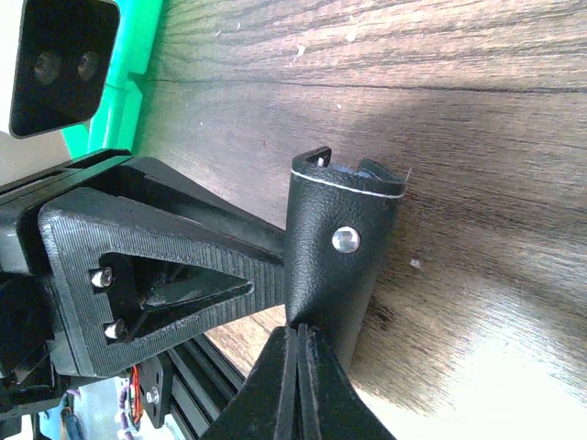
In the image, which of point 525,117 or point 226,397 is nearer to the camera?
point 525,117

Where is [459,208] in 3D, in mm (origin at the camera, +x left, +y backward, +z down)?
(-58, -123, -4)

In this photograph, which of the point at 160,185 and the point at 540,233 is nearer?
the point at 540,233

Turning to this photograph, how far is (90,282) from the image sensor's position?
0.110m

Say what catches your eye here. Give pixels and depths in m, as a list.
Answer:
- holder [339, 266]: 0.089 m

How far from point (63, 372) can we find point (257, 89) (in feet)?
0.552

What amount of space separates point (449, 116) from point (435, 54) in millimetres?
24

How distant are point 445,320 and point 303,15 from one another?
158 mm

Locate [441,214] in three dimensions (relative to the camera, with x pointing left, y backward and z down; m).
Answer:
(-0.054, -0.128, -0.002)

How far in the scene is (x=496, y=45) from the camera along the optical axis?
4.44 inches

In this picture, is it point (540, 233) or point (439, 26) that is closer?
point (540, 233)

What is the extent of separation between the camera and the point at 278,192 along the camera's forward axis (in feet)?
0.650

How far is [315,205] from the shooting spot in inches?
3.44

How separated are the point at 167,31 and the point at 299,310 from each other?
0.309 metres

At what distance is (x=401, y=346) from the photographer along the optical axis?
0.141 meters

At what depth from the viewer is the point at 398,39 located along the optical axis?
139 millimetres

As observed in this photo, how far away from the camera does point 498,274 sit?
0.373ft

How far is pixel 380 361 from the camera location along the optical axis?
14.9 cm
